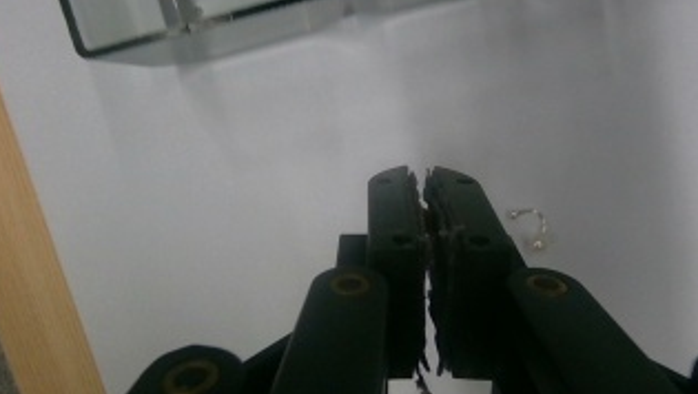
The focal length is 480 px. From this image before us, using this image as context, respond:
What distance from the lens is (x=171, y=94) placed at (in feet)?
0.499

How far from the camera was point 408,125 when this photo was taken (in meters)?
0.152

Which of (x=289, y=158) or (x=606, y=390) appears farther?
(x=289, y=158)

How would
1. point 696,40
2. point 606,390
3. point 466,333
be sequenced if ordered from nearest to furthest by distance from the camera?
point 606,390 → point 466,333 → point 696,40

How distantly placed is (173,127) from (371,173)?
0.211ft

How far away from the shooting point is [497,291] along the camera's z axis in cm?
7.5

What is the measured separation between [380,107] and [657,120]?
89mm

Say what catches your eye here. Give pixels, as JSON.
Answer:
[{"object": "small metal ring", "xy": [530, 224]}]

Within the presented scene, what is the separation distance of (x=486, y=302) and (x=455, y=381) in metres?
0.107

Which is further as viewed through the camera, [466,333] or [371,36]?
[371,36]

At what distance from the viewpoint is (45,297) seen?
0.624ft

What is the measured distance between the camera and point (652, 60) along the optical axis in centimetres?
14.6

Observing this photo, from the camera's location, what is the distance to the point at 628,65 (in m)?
0.146

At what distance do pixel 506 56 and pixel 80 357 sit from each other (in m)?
0.195

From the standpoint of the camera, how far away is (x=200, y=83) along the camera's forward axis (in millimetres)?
151

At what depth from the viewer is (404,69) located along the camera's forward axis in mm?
149

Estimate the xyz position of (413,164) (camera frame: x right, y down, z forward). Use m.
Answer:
(0.021, -0.010, 0.155)

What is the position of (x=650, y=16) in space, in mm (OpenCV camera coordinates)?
(94, -56, 143)
